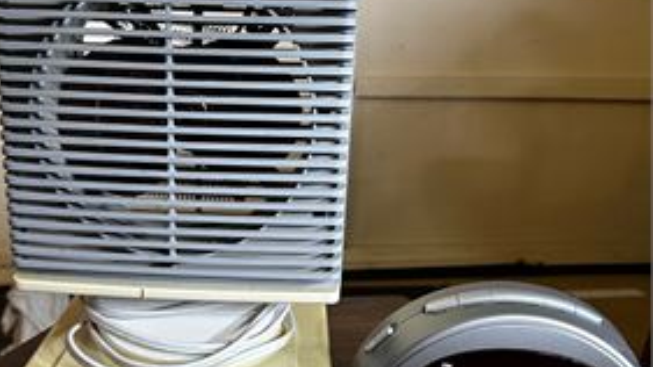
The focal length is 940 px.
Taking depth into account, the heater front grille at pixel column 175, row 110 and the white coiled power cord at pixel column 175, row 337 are 148 millimetres apart.
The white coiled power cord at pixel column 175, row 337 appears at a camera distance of 604 millimetres.
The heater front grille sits 553 millimetres from the camera.
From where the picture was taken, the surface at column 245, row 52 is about 541 millimetres away.
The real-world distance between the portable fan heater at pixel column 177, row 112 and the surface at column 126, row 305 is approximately 131 millimetres.
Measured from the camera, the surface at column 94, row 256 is 577 millimetres away.
